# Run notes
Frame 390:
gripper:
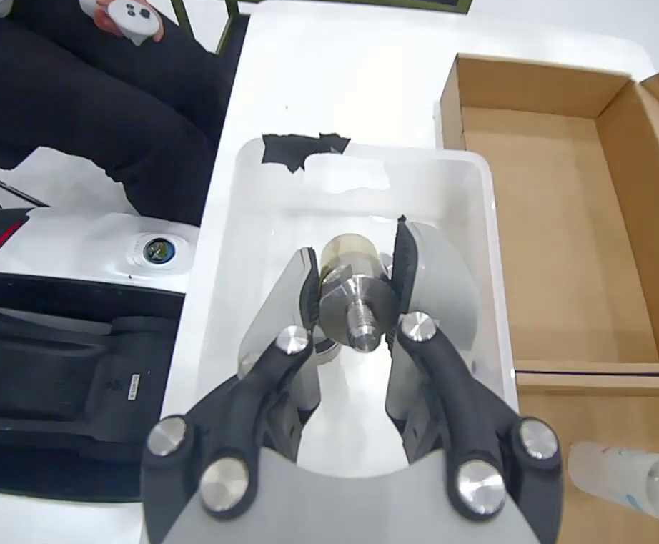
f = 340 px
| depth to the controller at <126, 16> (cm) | 47.6 |
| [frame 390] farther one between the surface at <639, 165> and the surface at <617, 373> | surface at <639, 165> |
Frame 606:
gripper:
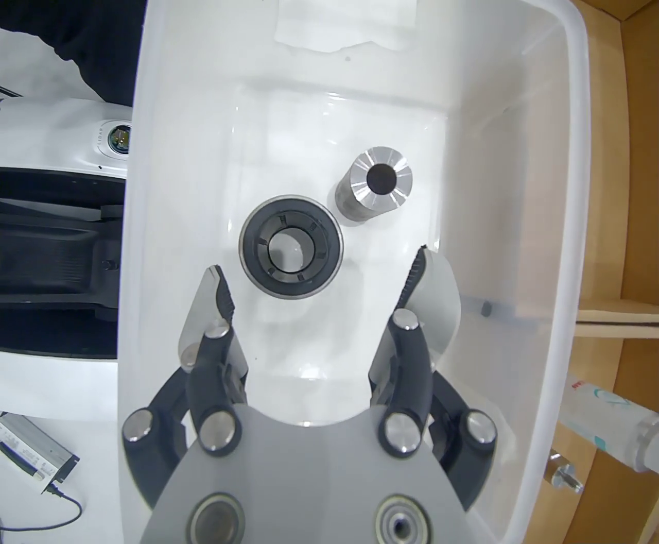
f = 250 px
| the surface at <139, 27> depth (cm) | 30.6 |
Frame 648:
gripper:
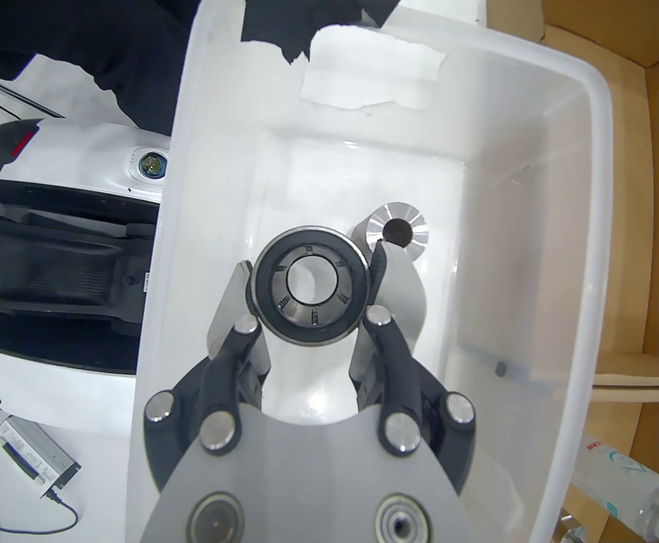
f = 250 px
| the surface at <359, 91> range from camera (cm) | 14.2 |
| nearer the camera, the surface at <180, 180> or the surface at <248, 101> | surface at <180, 180> |
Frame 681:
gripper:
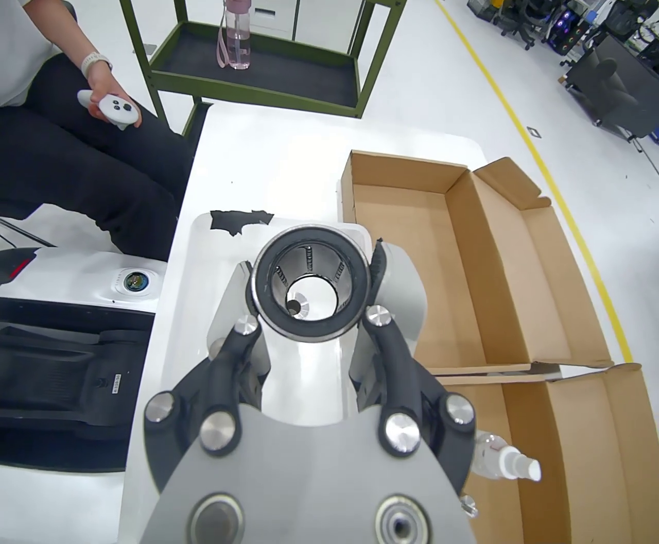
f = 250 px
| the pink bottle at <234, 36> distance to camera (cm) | 75.0 |
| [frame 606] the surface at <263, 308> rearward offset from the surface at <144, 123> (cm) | 9.1 |
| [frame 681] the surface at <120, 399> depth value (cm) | 52.1 |
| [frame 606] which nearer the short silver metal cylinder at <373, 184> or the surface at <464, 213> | short silver metal cylinder at <373, 184> |
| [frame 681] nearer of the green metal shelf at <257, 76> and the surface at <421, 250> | surface at <421, 250> |
